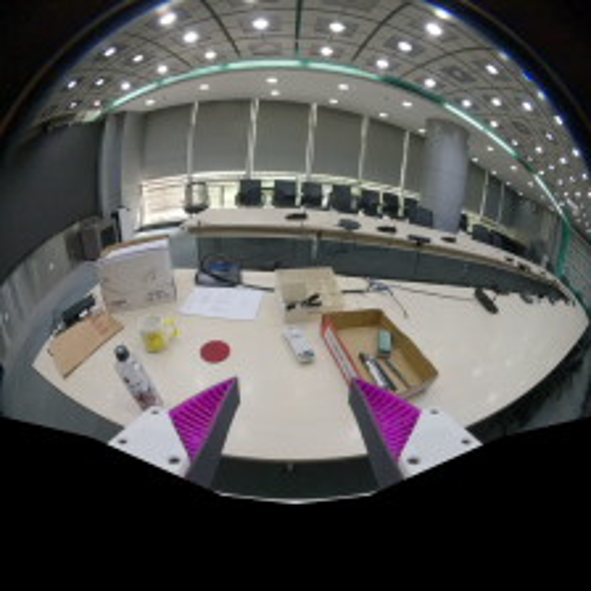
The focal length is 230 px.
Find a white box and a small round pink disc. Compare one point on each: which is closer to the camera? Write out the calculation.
White box: at (291, 286), depth ≈ 83.3 cm
Small round pink disc: at (215, 352), depth ≈ 62.4 cm
Depths: 62.4 < 83.3
Answer: small round pink disc
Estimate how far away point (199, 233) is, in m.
1.922
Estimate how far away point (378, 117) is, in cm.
406.2
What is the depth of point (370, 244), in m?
2.070
